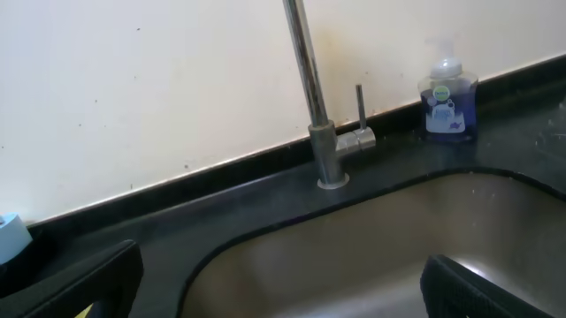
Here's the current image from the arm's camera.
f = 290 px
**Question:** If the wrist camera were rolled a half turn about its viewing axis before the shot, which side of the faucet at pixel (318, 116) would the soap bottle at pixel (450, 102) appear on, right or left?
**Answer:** Left.

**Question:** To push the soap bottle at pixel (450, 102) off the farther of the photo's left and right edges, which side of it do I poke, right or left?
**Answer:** Right.

